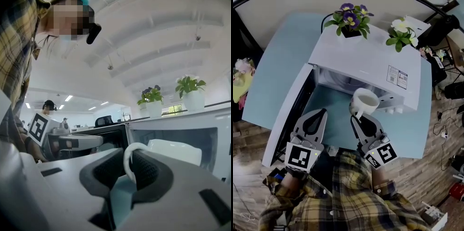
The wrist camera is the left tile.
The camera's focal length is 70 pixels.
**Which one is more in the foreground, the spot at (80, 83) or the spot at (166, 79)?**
Closer: the spot at (80, 83)

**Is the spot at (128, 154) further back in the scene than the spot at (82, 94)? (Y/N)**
N.

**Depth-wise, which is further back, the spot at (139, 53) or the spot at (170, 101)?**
The spot at (170, 101) is deeper.

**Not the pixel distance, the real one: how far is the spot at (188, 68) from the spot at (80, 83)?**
Around 5.66 meters, point to point.

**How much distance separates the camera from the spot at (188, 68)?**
The depth is 2.26 meters.

